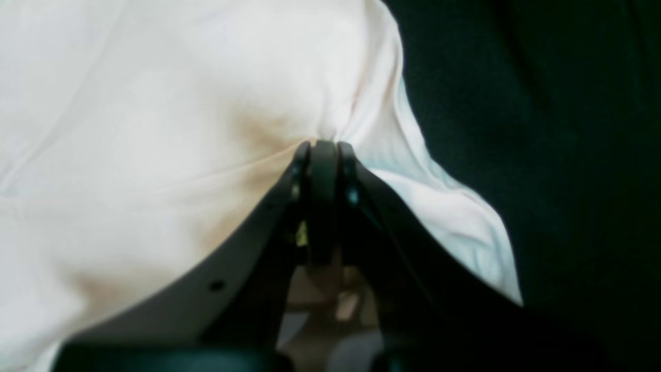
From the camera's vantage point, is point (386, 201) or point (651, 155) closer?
point (386, 201)

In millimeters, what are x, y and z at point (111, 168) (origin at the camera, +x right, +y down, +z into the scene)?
(-91, -7, 116)

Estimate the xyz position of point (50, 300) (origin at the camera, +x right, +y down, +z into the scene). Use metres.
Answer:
(-0.121, 0.049, 0.120)

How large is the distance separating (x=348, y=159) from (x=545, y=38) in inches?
3.94

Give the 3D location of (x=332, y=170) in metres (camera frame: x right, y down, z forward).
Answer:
(0.000, -0.005, 0.096)

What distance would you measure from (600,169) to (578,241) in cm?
3.3

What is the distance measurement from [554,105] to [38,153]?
0.709ft

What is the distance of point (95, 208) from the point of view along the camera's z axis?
117 mm

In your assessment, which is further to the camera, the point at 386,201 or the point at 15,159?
the point at 15,159

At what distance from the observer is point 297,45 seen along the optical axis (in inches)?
4.63

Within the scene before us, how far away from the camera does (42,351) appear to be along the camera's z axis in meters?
0.121

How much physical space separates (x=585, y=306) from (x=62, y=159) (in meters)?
0.237

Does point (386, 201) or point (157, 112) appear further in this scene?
point (157, 112)

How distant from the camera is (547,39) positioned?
0.117m

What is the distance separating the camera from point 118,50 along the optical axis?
0.112 m

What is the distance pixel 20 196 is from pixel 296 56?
0.128 metres

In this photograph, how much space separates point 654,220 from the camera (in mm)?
124

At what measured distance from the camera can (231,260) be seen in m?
0.064

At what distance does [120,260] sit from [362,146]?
0.373 feet

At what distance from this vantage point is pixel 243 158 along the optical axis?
11.7 cm

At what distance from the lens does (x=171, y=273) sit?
12.1cm
